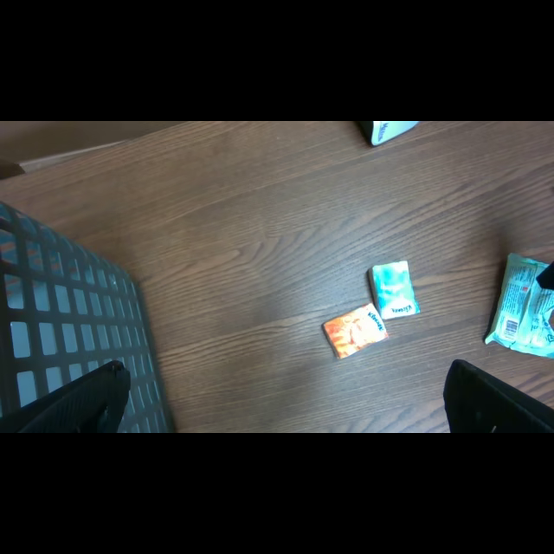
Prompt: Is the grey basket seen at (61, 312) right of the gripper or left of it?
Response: Left

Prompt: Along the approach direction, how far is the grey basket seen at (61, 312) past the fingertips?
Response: 0.132 metres

